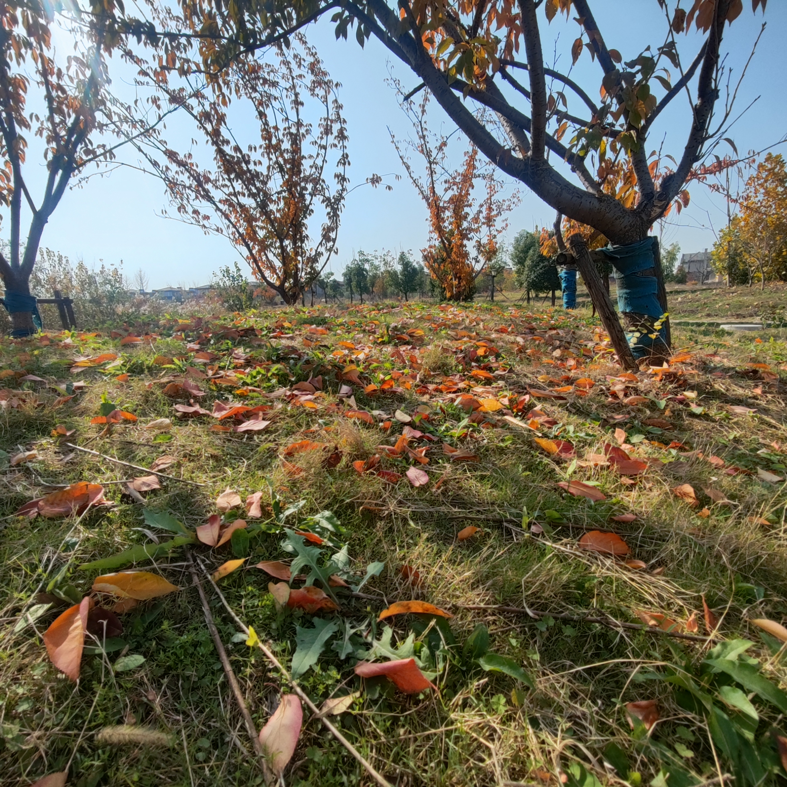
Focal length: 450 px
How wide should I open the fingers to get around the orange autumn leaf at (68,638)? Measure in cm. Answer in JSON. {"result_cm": 4.3}
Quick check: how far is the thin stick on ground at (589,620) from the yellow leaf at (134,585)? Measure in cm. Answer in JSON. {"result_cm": 54.3}
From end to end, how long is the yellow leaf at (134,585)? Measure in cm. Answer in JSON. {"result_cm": 10.0}
